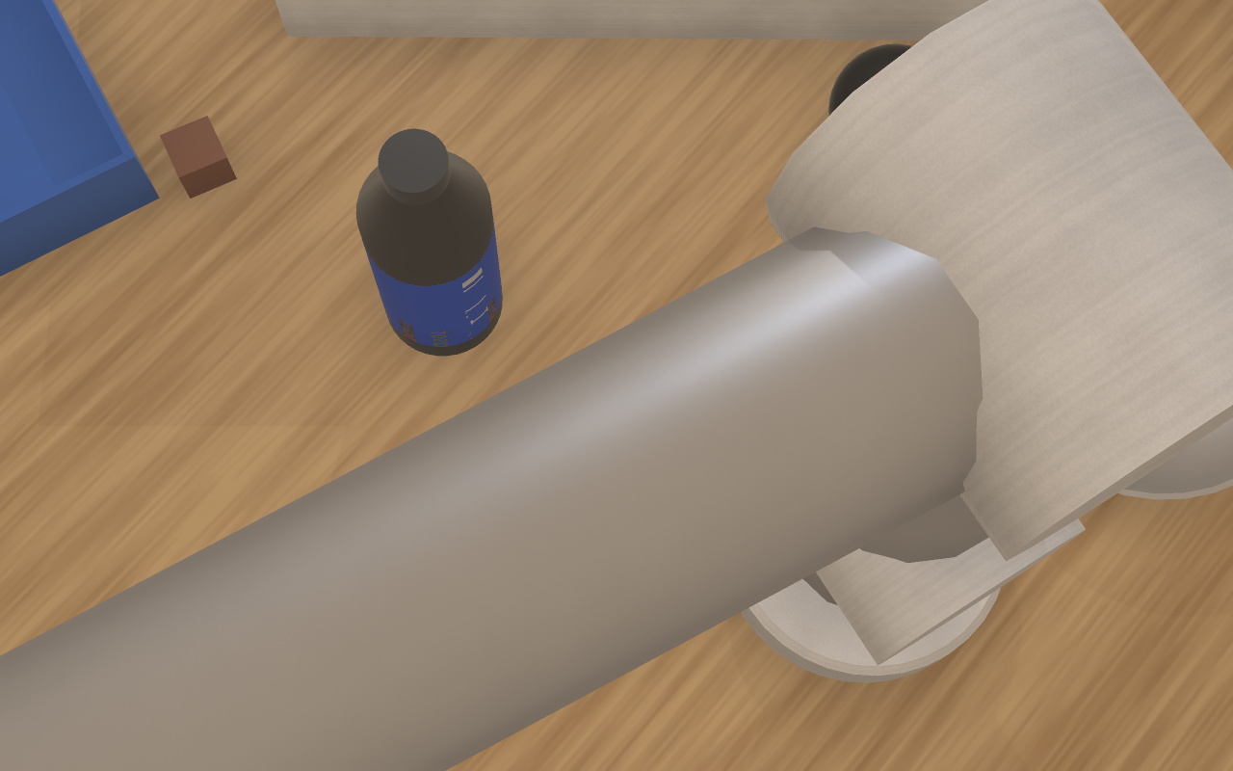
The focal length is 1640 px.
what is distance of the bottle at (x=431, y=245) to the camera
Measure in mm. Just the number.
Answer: 733
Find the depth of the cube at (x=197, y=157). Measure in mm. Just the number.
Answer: 859
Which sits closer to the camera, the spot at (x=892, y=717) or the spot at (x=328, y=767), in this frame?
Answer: spot at (x=328, y=767)
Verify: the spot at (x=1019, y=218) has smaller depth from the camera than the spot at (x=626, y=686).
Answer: yes
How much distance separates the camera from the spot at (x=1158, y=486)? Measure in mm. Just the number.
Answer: 816
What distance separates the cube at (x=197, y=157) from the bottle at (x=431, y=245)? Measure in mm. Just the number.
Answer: 194
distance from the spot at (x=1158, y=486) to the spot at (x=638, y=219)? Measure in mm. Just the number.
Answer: 301
